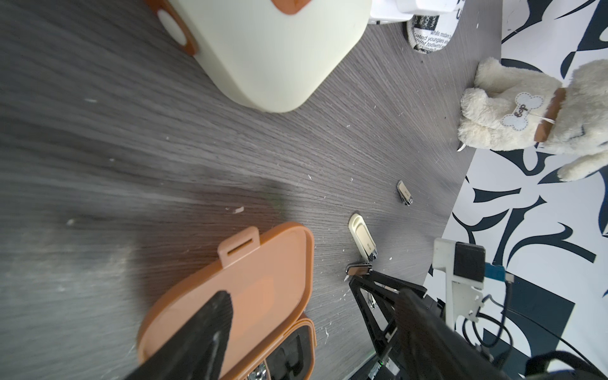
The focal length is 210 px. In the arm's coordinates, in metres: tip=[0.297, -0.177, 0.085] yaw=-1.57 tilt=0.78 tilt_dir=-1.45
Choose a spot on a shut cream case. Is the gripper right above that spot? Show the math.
Shut cream case: pixel (273, 56)
Where the gripper would land: (259, 256)
Error right in the image: about 0.014 m
Error up in the image: about 0.096 m
Image right, in the arm's axes = (cos(yaw), sin(yaw)) = (cos(-1.57), sin(-1.57)) = (0.001, -1.000)
Image up, in the arm's axes = (-sin(yaw), cos(yaw)) = (1.000, 0.001)
Move = error right * image right + error up * image up = 0.014 * (0.001, -1.000) + 0.096 * (1.000, 0.001) = (0.096, -0.014) m
Goal = tip + move = (0.297, -0.177) + (0.096, -0.014) = (0.393, -0.191) m
Distance to move = sqrt(0.096^2 + (-0.014)^2) = 0.097 m
Lined up (within 0.02 m)? 0.097 >= 0.02, so no
